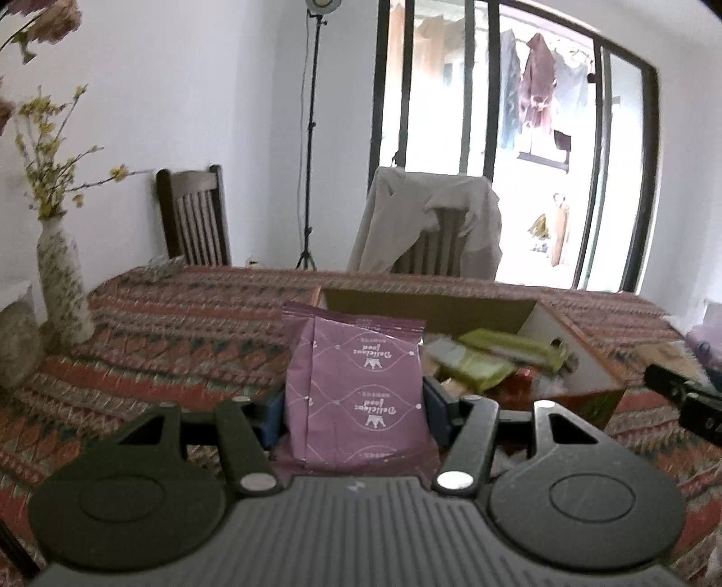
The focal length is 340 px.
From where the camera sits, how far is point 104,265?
57.8 cm

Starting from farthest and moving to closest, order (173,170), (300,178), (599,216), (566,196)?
(566,196) > (599,216) > (300,178) > (173,170)

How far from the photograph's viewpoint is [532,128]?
284.2cm

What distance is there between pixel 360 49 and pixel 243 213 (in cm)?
122.1

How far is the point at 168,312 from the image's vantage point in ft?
1.65

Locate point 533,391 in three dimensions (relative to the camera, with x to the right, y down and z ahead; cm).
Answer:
(17.5, 9.1, 29.7)

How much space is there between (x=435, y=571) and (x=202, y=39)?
4.148 ft

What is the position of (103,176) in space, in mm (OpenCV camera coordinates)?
(-539, -262, 526)

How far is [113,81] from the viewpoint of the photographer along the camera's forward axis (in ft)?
1.52

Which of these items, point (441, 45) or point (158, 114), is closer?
point (158, 114)

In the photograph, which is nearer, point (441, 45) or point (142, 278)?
point (142, 278)

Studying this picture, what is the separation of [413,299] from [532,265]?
11.938 ft

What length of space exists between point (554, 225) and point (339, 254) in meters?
3.02

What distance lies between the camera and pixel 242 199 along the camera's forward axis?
146.1 centimetres

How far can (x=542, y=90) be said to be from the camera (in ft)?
6.89

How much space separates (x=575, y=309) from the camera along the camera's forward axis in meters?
0.61

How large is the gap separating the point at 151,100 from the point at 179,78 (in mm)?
168

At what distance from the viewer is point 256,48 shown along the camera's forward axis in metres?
1.26

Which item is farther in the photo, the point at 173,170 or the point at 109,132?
the point at 173,170

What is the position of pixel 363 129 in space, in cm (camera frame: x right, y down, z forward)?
(3.1, -100.8, 180.5)

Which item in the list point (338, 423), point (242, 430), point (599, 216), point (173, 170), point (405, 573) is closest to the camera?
point (405, 573)

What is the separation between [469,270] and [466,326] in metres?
0.84

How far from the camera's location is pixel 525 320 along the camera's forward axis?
47.3cm
